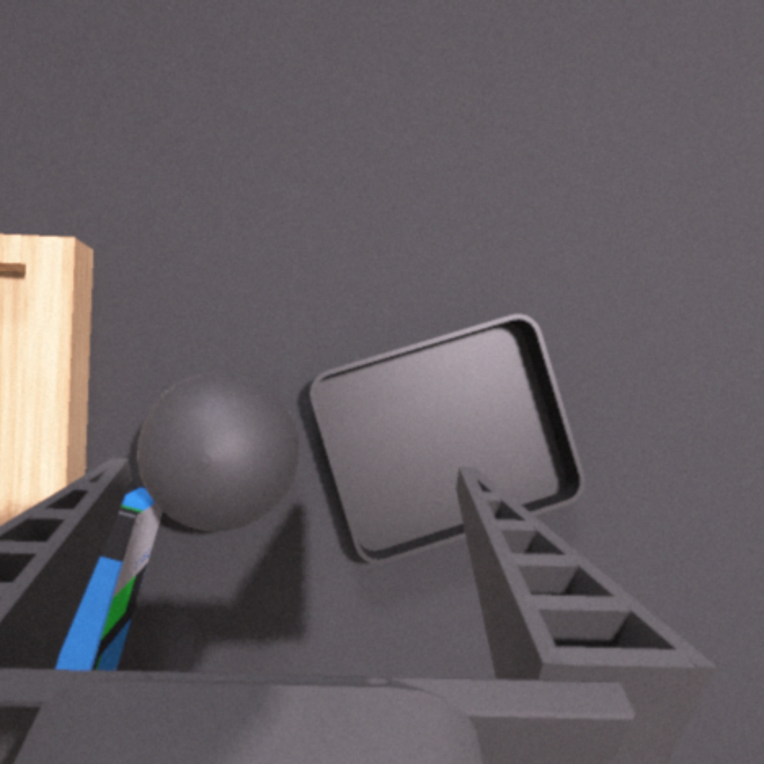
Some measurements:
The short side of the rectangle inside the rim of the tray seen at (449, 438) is 9 centimetres.
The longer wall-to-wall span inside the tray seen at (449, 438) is 11 centimetres.
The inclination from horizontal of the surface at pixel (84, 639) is 0 deg.
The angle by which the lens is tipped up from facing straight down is 7 deg.
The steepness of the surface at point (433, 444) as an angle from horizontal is 0 deg.
